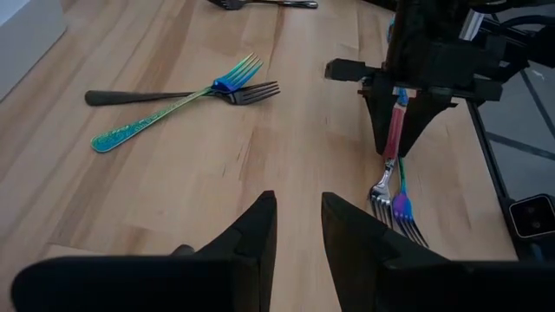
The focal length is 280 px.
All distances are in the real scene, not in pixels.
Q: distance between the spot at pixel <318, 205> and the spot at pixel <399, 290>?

0.242 meters

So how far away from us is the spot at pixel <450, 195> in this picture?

0.350 meters

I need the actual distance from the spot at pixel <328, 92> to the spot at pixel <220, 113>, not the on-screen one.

0.154 meters

